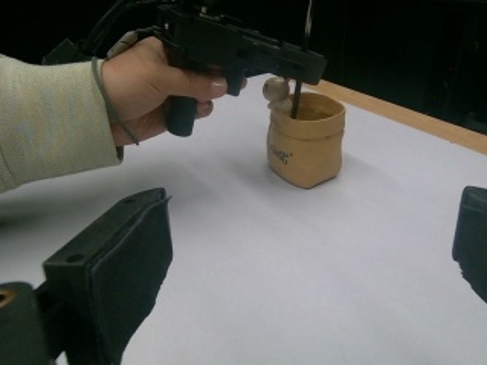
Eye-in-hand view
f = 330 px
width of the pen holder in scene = 75 millimeters
